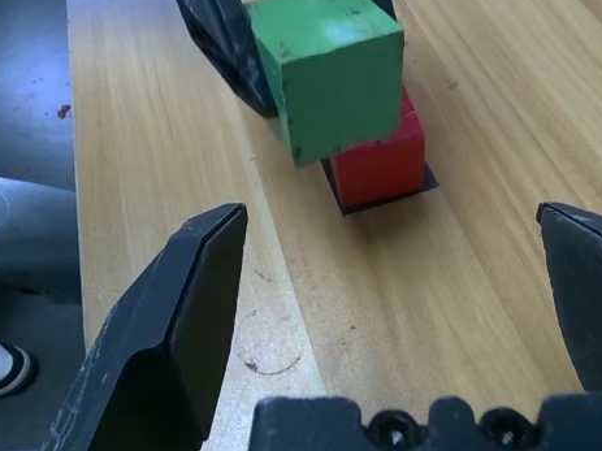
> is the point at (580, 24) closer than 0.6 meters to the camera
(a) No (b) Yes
b
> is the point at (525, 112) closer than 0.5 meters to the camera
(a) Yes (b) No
a
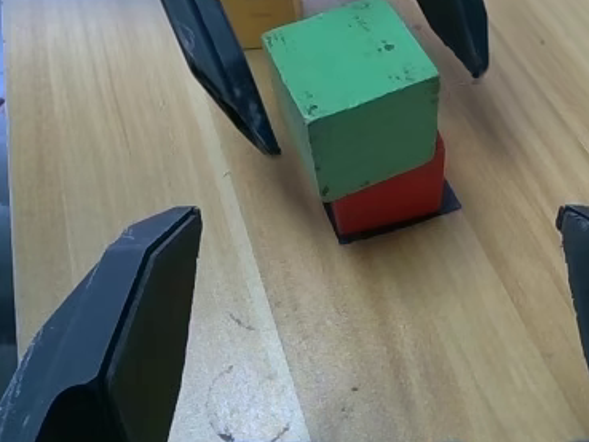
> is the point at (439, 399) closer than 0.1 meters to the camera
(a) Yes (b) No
b
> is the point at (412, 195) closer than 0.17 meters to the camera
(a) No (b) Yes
a
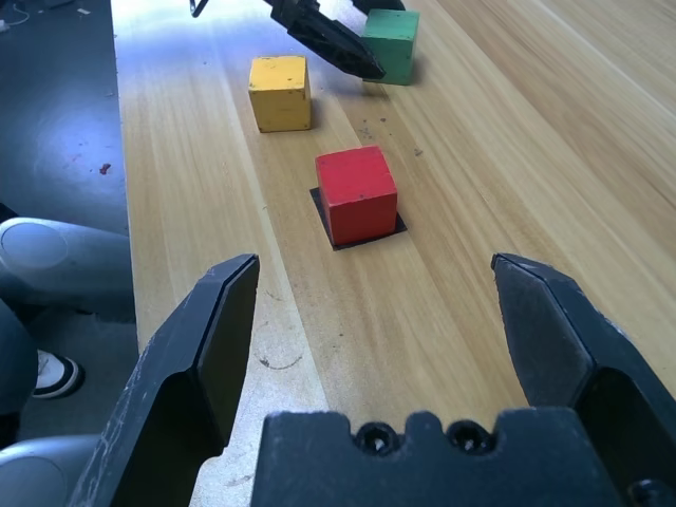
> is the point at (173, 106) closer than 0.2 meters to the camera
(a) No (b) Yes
a
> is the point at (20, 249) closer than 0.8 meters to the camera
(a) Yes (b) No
a
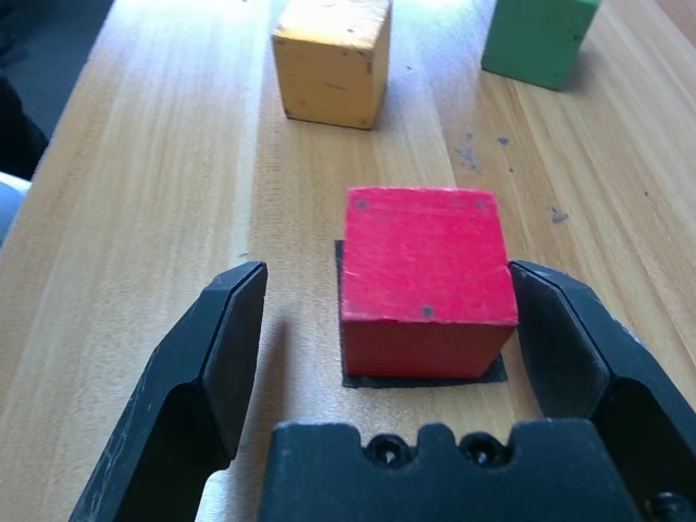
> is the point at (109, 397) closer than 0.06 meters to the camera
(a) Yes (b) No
b
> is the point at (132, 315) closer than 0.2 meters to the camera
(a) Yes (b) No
a
